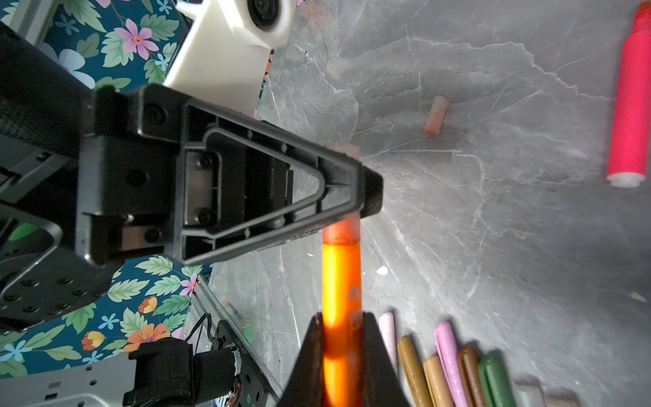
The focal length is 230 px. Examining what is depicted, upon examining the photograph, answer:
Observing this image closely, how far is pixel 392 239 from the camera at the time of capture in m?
0.255

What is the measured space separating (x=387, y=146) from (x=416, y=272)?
14.5cm

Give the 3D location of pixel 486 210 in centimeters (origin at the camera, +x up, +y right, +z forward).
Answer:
(-1.1, 12.7, 20.0)

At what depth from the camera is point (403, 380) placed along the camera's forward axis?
0.699ft

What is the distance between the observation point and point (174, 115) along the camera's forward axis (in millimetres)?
91

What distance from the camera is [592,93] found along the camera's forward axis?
170 mm

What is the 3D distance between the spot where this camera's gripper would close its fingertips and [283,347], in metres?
0.298

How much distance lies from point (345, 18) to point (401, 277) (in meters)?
0.439

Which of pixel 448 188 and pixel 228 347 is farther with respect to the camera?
pixel 228 347

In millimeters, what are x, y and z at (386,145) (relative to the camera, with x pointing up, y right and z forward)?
(61, 58, 290)

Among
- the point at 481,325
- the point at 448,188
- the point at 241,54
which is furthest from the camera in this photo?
the point at 448,188

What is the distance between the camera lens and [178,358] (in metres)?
0.317

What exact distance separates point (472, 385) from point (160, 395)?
1.180 ft

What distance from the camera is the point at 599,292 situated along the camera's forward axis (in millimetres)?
146

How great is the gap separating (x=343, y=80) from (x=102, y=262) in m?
0.378

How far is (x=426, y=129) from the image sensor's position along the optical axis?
0.247 metres

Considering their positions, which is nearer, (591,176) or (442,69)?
(591,176)

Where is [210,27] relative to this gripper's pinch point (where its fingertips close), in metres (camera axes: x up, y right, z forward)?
(0.125, -0.061, 0.013)

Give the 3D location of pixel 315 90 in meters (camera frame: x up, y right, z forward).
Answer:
(0.192, -0.048, 0.438)

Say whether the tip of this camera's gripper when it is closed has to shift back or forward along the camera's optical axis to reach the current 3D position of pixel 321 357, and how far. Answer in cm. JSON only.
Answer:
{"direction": "back", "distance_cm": 2.5}

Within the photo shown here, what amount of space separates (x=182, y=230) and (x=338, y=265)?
66mm

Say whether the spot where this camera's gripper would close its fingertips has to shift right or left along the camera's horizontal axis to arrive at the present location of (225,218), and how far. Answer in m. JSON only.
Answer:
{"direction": "left", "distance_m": 0.050}

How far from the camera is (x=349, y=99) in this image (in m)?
0.362

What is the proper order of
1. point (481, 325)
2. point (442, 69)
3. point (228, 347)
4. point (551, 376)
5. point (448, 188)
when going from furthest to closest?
point (228, 347) → point (442, 69) → point (448, 188) → point (481, 325) → point (551, 376)

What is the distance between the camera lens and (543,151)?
0.599ft

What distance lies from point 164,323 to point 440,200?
73.3cm
